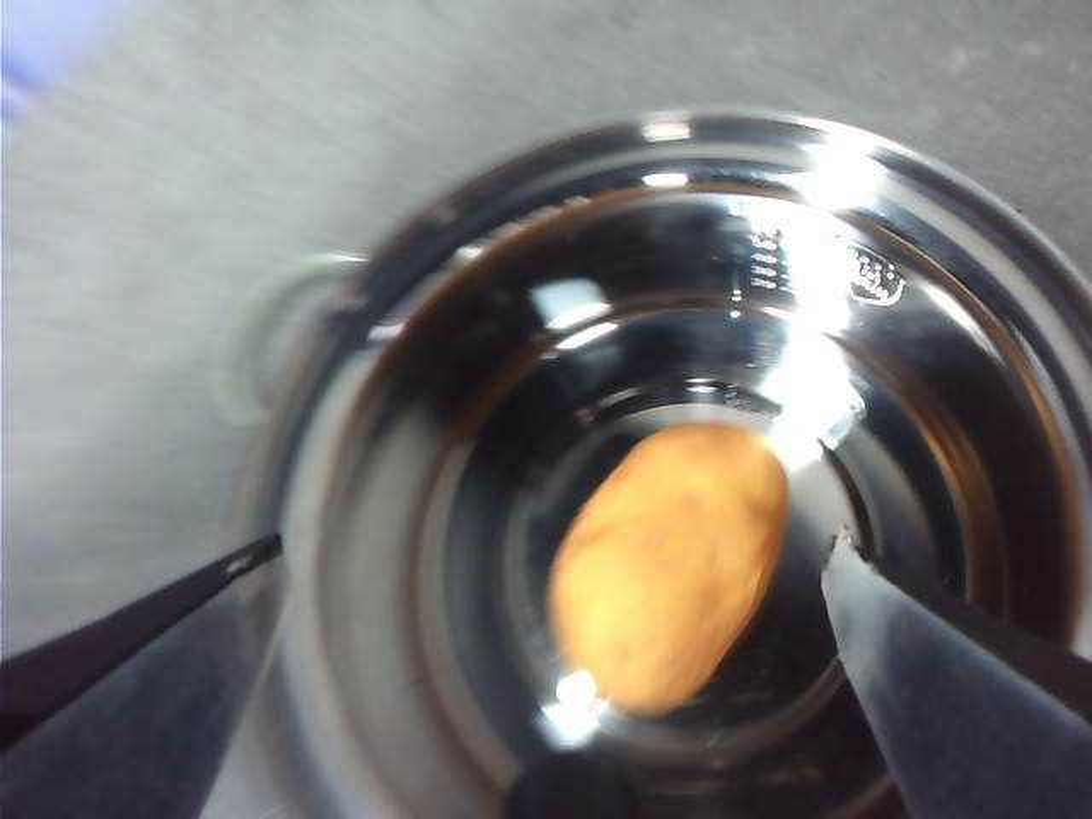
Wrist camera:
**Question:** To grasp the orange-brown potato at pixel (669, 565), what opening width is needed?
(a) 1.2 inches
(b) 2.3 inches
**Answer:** b

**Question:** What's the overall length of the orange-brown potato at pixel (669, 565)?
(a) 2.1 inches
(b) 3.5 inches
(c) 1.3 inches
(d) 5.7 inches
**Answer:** b

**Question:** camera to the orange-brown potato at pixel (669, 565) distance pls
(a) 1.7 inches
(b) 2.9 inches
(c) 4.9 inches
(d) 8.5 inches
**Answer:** d

